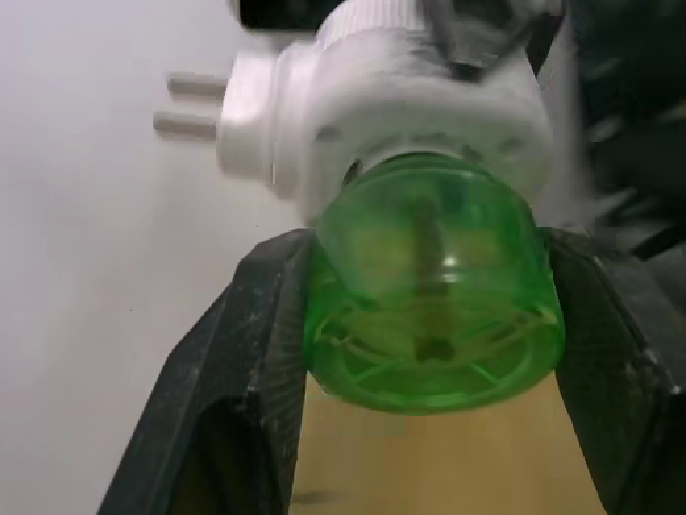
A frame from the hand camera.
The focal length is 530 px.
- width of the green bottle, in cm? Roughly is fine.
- 4 cm
